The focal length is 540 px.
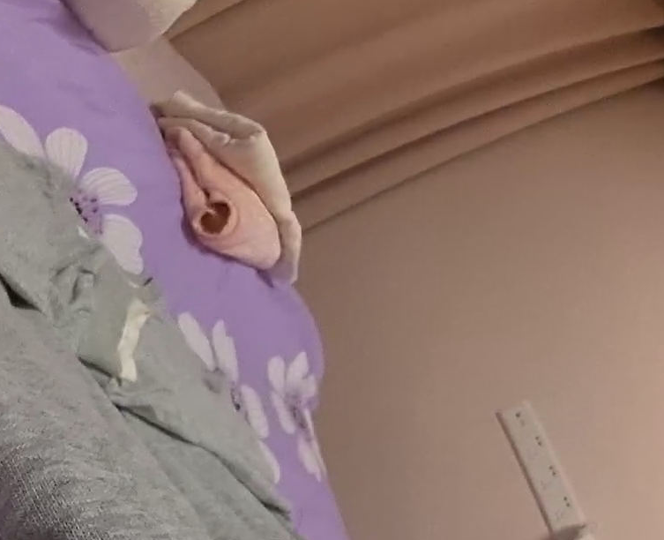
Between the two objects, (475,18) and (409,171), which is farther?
(409,171)

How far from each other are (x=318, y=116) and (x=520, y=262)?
0.732 m

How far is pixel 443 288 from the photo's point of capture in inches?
63.28

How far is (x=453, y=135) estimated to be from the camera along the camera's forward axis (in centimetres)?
184.2

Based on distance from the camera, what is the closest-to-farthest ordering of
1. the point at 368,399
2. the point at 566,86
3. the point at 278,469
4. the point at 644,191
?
the point at 278,469 < the point at 368,399 < the point at 644,191 < the point at 566,86

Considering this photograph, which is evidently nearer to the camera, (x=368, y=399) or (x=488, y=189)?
(x=368, y=399)

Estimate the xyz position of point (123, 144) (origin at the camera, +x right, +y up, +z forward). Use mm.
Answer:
(-233, 157, 597)

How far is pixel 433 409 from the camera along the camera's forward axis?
1373mm

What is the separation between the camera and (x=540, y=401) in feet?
4.281

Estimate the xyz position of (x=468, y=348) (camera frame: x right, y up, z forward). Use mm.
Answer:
(378, -198, 1460)

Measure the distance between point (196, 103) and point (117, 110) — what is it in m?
0.199

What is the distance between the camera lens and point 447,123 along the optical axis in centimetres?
177.4

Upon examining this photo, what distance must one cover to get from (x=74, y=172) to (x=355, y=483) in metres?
1.070

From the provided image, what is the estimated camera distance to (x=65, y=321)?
0.311 meters

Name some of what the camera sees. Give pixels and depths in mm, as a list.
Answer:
- rolled pink garment [228,203]: 690 mm

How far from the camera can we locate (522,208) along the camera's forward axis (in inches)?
67.59

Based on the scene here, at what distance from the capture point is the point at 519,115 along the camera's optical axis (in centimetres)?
185.7

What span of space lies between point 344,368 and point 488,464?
1.625ft
